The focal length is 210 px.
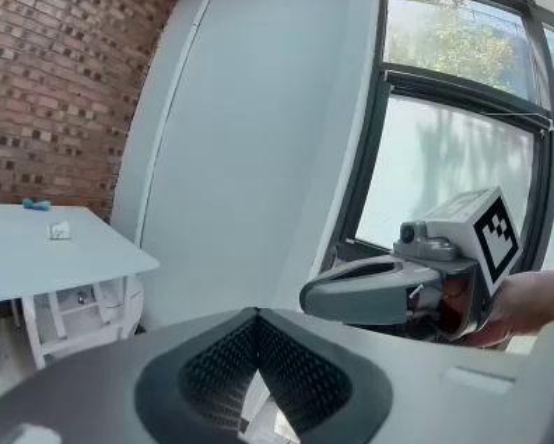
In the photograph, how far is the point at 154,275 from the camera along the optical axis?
107.0cm

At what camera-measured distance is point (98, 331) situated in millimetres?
569

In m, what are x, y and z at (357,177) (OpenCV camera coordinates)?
(0.353, -0.192, 0.889)

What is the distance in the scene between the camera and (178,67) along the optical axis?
38.30 inches

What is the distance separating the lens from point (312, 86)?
0.735 meters

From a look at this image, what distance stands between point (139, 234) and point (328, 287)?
1247 mm

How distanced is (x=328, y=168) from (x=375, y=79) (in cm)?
58.7

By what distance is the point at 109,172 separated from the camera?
1151mm

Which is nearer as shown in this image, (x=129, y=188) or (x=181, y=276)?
(x=181, y=276)

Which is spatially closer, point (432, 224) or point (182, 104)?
point (432, 224)

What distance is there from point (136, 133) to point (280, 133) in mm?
1017

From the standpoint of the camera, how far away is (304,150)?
2.490ft

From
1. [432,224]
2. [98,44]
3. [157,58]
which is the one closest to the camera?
[432,224]

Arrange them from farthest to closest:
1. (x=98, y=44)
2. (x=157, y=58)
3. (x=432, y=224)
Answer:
(x=157, y=58), (x=98, y=44), (x=432, y=224)

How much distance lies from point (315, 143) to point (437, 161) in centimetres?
56.3

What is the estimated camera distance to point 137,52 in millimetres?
991

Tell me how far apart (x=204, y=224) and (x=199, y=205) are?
0.321 feet

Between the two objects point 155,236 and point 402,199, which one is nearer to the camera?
point 402,199

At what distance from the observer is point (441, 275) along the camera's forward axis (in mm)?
135

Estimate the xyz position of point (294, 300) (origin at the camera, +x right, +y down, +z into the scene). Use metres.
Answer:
(0.062, 0.272, 0.717)

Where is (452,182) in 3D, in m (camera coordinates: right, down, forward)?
(0.763, -0.157, 0.774)

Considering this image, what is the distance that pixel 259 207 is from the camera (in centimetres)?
83.2

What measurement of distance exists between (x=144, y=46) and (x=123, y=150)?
755mm
